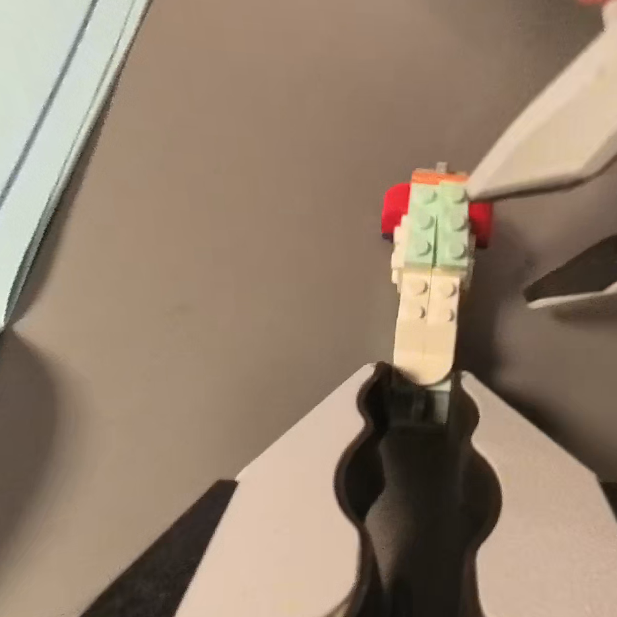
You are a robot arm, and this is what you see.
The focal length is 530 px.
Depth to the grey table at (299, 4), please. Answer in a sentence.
That's 20.3cm.
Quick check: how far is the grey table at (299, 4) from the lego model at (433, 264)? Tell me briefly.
Approximately 10.7cm.
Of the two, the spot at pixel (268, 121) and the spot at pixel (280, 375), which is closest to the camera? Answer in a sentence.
The spot at pixel (280, 375) is nearer.
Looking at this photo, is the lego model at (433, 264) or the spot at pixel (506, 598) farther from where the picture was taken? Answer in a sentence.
The lego model at (433, 264) is further away.
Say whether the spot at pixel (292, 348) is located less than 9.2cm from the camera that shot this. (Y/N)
N
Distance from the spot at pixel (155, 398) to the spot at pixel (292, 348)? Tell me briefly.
Around 3.7cm.
